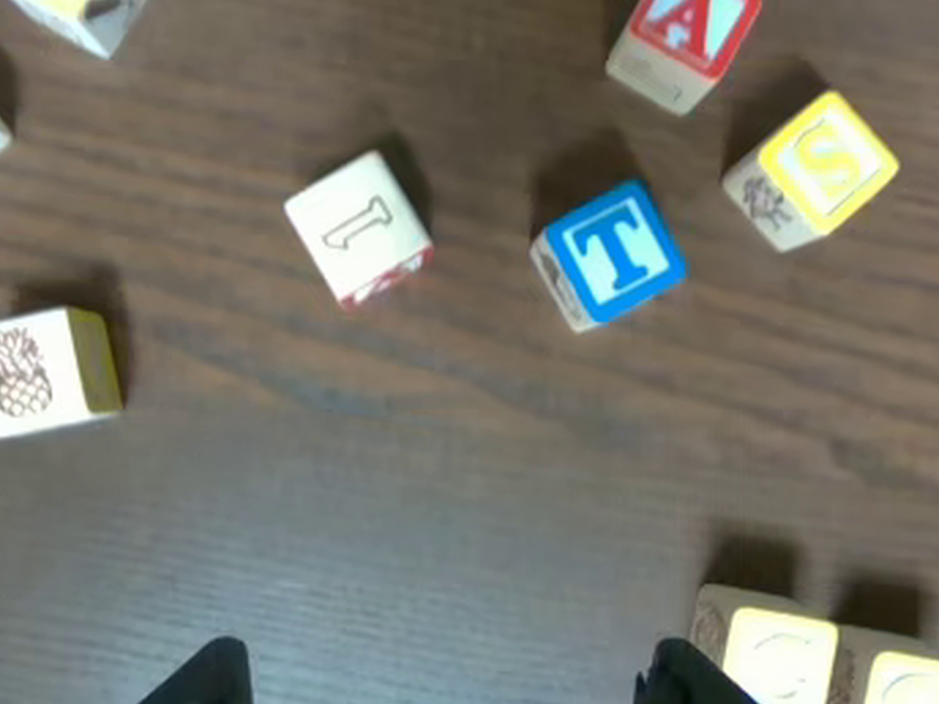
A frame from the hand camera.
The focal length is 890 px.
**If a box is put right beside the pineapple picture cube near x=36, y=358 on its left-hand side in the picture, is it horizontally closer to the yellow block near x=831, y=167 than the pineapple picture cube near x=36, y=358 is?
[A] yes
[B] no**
B

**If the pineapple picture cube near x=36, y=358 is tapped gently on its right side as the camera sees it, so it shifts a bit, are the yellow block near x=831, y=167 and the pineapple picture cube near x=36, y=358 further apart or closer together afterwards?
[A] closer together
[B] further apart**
B

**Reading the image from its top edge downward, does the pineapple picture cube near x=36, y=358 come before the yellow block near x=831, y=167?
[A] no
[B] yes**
A

